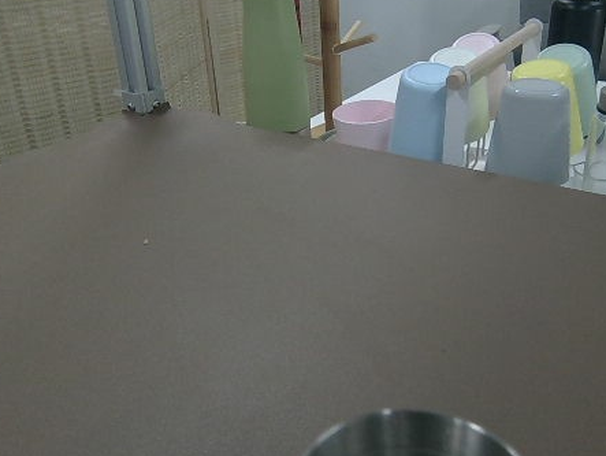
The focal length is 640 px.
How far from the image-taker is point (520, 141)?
1.737 ft

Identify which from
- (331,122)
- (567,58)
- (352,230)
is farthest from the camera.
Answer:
(331,122)

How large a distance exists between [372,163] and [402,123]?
0.235 feet

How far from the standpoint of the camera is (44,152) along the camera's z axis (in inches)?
24.07

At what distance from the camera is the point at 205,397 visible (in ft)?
1.027

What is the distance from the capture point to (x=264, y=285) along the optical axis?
0.393 meters

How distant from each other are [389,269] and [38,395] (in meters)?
0.205

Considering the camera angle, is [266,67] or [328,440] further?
[266,67]

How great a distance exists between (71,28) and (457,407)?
1.081 meters

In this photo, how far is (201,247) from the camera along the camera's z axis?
0.440 meters

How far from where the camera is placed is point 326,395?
30.8 cm

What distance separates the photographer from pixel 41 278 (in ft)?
1.370

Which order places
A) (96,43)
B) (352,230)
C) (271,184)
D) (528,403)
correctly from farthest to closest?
(96,43)
(271,184)
(352,230)
(528,403)

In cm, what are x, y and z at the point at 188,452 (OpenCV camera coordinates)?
(-4.9, 9.7, 28.4)

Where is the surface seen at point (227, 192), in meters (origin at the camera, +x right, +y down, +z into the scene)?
(-0.060, -0.029, 0.513)

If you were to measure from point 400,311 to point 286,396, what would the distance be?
3.46 inches

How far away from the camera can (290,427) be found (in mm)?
292

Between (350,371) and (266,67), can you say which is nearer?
(350,371)

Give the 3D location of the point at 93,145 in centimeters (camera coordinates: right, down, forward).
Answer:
(-19.8, -7.8, 61.8)

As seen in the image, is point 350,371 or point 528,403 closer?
point 528,403

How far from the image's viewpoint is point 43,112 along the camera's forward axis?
1169 mm

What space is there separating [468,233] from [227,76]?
1.338 m
